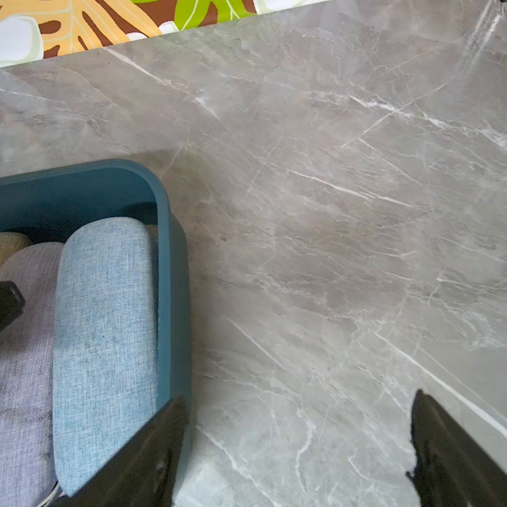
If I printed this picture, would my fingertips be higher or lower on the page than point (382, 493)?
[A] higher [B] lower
[A] higher
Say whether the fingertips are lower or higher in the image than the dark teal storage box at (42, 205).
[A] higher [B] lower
[B] lower
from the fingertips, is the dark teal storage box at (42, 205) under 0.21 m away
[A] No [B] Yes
[A] No
